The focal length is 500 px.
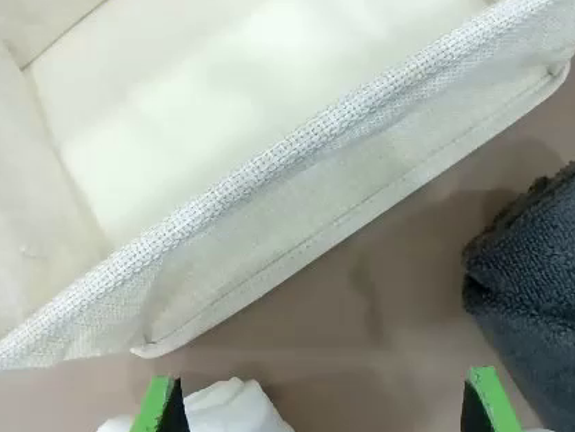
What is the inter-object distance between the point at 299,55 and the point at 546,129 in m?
0.136

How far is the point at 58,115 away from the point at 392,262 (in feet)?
0.709

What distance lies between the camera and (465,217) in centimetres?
23.4

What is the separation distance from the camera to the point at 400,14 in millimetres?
255

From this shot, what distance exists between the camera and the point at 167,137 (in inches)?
10.51

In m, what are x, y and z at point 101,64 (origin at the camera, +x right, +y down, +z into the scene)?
(-0.115, -0.094, 0.285)

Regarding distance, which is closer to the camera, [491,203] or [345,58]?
[491,203]

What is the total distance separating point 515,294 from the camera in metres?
0.172

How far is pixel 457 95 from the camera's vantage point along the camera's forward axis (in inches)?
6.54

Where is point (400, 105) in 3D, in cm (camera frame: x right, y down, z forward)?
(3.0, -3.0, 13.2)

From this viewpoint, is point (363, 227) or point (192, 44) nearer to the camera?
point (363, 227)

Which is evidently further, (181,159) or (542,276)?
(181,159)

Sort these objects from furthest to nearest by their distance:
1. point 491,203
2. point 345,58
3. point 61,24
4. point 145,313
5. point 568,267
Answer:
point 61,24 → point 345,58 → point 491,203 → point 145,313 → point 568,267

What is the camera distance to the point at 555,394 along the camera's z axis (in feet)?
0.542

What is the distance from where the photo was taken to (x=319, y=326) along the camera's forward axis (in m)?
0.239

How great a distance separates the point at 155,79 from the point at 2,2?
0.344 feet

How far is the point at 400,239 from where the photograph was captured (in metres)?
0.238

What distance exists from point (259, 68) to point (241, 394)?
0.551 ft

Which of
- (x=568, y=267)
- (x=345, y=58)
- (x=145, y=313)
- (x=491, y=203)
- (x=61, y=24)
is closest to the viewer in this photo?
(x=568, y=267)

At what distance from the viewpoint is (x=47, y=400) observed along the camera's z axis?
0.853ft

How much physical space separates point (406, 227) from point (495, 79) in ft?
0.290

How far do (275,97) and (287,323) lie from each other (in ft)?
0.383

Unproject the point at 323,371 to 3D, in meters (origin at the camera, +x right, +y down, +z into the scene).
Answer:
(0.017, 0.076, 0.235)
